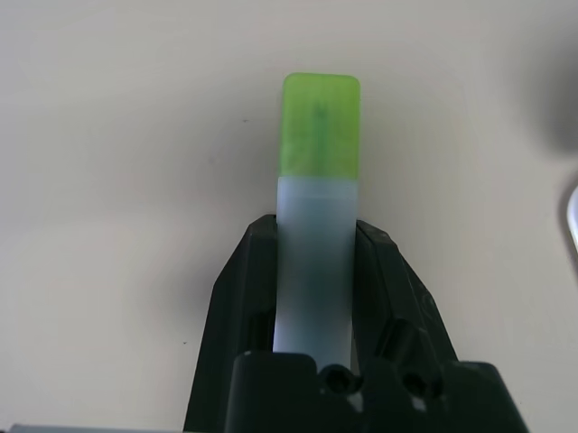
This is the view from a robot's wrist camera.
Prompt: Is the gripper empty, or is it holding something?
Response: The gripper is holding an object between its jaws.

Prompt: quick q: point (477, 124) under 4.9 cm from the cam? True or false?
Response: False.

Prompt: Determine whether point (265, 31) or point (332, 287) is closer to the camera. Tell me briefly.
Response: Point (332, 287), I think.

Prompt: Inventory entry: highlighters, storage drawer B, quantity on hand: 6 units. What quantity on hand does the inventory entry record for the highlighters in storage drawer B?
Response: The inventory entry records a quantity of 6 units.

Prompt: Camera distance of the pale highlighter at (316, 226) in cm? Tell me briefly.
Response: Roughly 10.6 cm.

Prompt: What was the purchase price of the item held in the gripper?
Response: The purchase price cannot be determined from the photo.

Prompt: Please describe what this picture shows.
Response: A black gripper holds an elongated object with a translucent bright green end and a pale whitish body above a light-coloured surface, with parts of other blurred objects visible at the edges.

